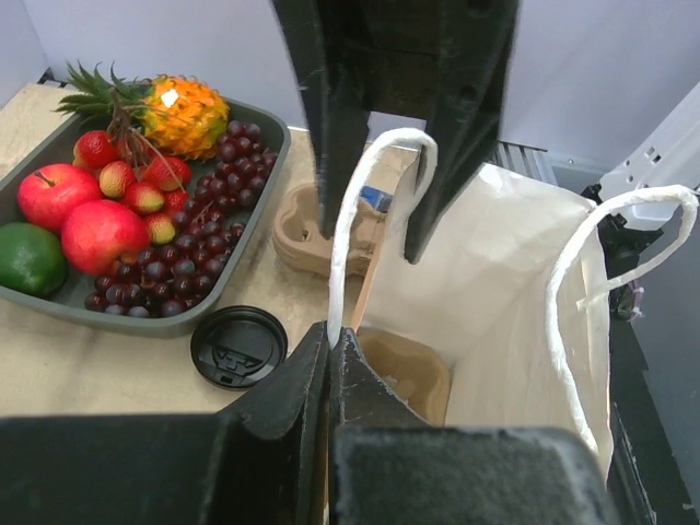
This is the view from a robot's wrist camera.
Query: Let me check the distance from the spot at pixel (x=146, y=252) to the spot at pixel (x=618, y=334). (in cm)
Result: 55.9 centimeters
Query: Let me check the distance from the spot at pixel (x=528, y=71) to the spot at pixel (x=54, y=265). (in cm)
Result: 66.7 centimeters
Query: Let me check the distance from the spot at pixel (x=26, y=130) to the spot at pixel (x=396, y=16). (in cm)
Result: 61.6 centimeters
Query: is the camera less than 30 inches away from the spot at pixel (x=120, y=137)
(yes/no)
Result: yes
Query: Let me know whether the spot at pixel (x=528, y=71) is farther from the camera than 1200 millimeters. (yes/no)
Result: no
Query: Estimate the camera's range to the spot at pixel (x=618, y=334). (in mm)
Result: 531 millimeters
